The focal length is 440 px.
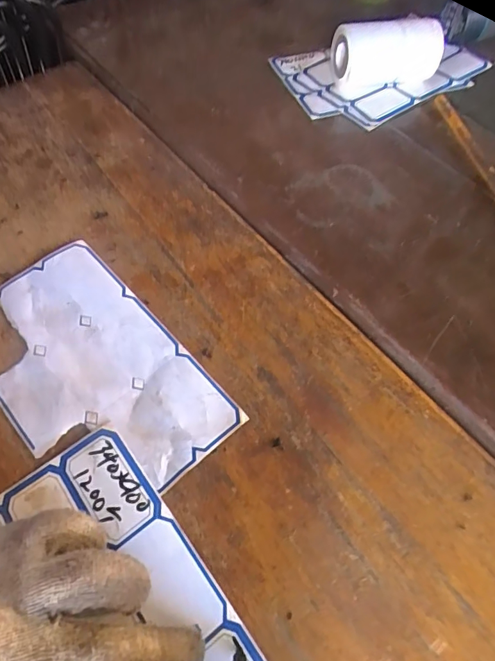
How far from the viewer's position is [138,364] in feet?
1.027

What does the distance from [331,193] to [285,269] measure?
0.100m

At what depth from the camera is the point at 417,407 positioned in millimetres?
303

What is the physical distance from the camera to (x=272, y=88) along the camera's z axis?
48.7 centimetres

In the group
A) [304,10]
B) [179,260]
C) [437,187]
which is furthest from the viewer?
[304,10]

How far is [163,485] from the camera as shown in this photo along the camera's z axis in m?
0.275

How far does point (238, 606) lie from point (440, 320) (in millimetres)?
241

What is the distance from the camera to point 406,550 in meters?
0.262

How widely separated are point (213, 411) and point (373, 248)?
19.4 cm

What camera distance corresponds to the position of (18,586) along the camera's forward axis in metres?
0.202

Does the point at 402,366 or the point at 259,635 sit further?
the point at 402,366

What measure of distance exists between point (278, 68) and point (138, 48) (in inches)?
6.96

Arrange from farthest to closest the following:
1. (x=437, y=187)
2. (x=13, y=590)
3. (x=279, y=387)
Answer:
(x=437, y=187) → (x=279, y=387) → (x=13, y=590)

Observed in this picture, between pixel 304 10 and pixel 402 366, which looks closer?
pixel 402 366

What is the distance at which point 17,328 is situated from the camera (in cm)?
32.1

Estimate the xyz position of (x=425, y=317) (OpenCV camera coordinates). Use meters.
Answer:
(0.137, -0.010, 0.343)

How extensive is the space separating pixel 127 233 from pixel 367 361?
0.721ft

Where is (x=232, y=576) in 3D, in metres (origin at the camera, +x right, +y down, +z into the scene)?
(-0.009, 0.140, 0.253)

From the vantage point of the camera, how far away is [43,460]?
281mm

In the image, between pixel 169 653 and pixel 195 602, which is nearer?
pixel 169 653

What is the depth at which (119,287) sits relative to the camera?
0.343m

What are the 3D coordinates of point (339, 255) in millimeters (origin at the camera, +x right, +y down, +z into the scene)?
(76, -62, 366)

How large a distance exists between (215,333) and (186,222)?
0.365 ft
